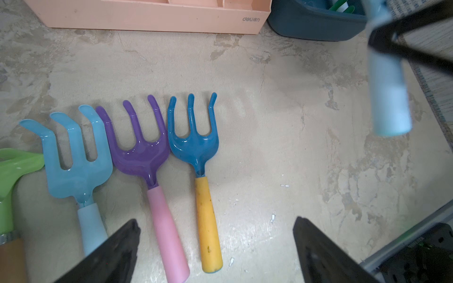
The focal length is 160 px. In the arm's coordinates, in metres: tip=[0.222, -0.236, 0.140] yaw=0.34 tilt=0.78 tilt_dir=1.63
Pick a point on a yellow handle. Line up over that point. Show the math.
Yellow handle: at (210, 244)
Spot straight below the gripper: (196, 205)
Offset right in the picture: about 0.017 m
Offset up in the picture: about -0.040 m
Picture right, in the arm's axes = (cos(yaw), sin(yaw)) = (cos(0.34), sin(0.34)) = (0.943, 0.333)
Picture up, in the arm's axes = (-sin(yaw), cos(yaw)) = (-0.333, 0.943)
Move = offset right * picture right + offset up * picture up = 0.017 * (0.943, 0.333) + (-0.040) * (-0.333, 0.943) = (0.029, -0.032) m
Goal = tip + move = (0.222, -0.236) + (0.029, -0.032) = (0.251, -0.268) m
Length of the move = sqrt(0.029^2 + (-0.032)^2) = 0.043 m
Lined up already (within 0.02 m)? 0.043 >= 0.02, so no
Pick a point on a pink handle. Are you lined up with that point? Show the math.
Pink handle: at (172, 255)
Spot straight below the gripper: (196, 205)
Offset right in the picture: about -0.025 m
Offset up in the picture: about -0.047 m
Picture right, in the arm's axes = (cos(yaw), sin(yaw)) = (cos(0.34), sin(0.34)) = (0.943, 0.333)
Picture up, in the arm's axes = (-sin(yaw), cos(yaw)) = (-0.333, 0.943)
Move = offset right * picture right + offset up * picture up = -0.025 * (0.943, 0.333) + (-0.047) * (-0.333, 0.943) = (-0.008, -0.053) m
Goal = tip + move = (0.222, -0.236) + (-0.008, -0.053) = (0.214, -0.289) m
Length of the move = sqrt((-0.008)^2 + (-0.053)^2) = 0.054 m
Lined up (within 0.02 m)? 0.054 >= 0.02, so no
